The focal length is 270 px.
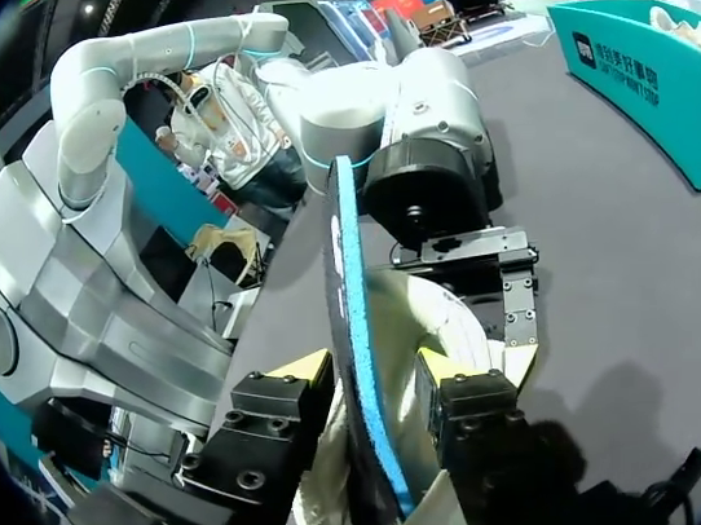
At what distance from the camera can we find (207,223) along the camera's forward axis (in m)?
2.271

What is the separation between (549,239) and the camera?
19.0 centimetres

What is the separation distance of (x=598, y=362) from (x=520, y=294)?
0.079 m

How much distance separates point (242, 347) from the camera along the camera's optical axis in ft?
1.275

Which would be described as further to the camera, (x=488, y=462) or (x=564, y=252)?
(x=564, y=252)

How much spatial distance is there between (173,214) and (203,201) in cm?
36.2

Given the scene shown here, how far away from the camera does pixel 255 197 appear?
1354 millimetres

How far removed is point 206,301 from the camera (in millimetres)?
1034

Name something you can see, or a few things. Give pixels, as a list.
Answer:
- insole (343, 252)

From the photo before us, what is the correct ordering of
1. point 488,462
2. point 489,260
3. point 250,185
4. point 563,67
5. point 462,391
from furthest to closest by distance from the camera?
1. point 250,185
2. point 563,67
3. point 489,260
4. point 462,391
5. point 488,462

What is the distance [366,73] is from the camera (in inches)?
10.42

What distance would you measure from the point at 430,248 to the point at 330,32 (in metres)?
6.408

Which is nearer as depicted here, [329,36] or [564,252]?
[564,252]

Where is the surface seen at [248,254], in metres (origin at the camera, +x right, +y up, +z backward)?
(-0.783, 0.060, -2.011)

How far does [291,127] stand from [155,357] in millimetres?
582

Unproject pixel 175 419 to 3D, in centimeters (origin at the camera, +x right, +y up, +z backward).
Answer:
(-48.1, -42.3, -53.6)

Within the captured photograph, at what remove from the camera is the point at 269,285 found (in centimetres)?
45.0

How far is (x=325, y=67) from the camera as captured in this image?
2030 mm
